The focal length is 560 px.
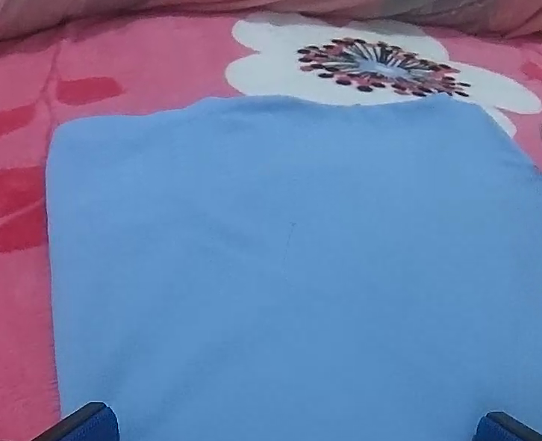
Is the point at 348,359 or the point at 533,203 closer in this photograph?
the point at 348,359

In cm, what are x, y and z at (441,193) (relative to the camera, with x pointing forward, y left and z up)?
(24.0, -7.5, 1.3)

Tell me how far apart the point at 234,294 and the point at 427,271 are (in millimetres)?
70

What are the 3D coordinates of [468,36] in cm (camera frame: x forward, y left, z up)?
(52.4, -19.7, 19.1)

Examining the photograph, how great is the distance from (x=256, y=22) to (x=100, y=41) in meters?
0.14

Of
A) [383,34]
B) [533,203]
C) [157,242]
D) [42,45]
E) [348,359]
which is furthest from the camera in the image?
[383,34]

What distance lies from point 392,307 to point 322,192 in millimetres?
69

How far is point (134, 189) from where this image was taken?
231 millimetres

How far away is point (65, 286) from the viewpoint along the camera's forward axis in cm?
18.4

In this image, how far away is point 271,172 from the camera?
0.803 ft

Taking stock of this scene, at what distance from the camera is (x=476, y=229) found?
22.0cm

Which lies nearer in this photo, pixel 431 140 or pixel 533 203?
pixel 533 203

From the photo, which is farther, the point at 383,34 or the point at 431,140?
the point at 383,34

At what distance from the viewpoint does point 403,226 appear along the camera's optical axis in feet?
0.72

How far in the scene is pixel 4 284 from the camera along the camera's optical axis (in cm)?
19.5

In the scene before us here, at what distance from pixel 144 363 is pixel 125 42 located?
0.34 meters

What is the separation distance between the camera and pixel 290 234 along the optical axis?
0.21 meters

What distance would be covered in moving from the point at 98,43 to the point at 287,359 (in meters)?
0.35

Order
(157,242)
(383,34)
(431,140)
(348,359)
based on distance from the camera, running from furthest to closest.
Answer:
(383,34) > (431,140) > (157,242) > (348,359)

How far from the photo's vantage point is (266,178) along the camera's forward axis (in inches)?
9.51

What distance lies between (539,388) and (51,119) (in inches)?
11.65

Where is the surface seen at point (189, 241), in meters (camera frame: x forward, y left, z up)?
(0.205, 0.030, -0.007)

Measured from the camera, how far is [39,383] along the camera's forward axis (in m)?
0.16
